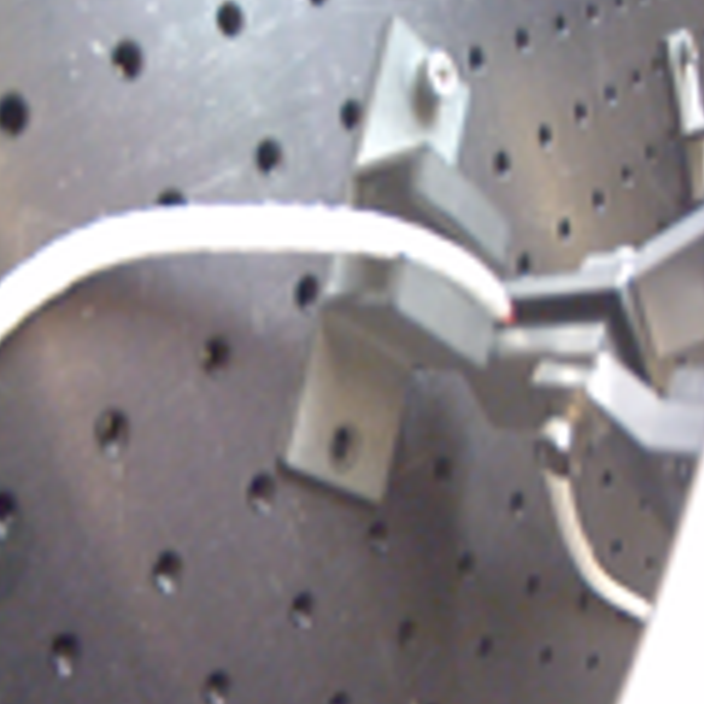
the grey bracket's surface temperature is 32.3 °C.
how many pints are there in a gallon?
8 pints
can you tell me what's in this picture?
a close-up of a grey bracket on a dark surface full of holes, with a thick white cable curving across to it and a thinner pale one on the right.
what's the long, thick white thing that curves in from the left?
a white cable
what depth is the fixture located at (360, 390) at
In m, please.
0.149 meters
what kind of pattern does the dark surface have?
a regular grid of round holes
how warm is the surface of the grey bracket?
32.3 °C
